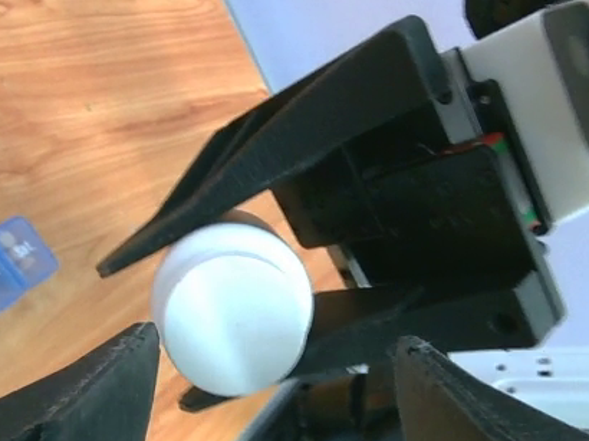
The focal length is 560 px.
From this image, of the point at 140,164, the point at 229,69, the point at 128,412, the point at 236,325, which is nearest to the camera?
the point at 128,412

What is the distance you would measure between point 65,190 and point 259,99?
0.30m

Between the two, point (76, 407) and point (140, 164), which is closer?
point (76, 407)

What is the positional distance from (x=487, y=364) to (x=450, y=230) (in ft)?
0.89

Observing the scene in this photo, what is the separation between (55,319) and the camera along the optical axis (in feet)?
1.13

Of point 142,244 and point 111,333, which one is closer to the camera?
point 142,244

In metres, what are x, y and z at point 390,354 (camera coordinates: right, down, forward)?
(0.031, 0.044, 0.181)

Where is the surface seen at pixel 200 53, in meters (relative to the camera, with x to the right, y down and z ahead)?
(-0.096, -0.168, 0.583)

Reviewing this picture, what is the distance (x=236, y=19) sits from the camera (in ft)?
2.36

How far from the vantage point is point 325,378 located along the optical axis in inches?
20.28

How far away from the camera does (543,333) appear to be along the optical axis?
16.2 cm

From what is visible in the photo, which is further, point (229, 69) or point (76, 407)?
point (229, 69)

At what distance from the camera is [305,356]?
0.600 feet

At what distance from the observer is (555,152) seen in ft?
0.52

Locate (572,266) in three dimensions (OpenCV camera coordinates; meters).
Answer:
(0.328, 0.055, 0.667)

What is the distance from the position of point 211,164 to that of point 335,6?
0.55m

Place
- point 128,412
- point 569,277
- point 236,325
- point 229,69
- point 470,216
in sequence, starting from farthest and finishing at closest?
1. point 569,277
2. point 229,69
3. point 470,216
4. point 236,325
5. point 128,412

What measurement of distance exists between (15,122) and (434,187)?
311mm

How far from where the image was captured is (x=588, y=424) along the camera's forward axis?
1.228 ft

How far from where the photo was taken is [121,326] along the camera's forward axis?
38.4cm

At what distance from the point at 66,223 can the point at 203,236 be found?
252mm

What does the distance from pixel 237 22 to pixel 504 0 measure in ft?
1.85

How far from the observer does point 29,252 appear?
1.061 ft
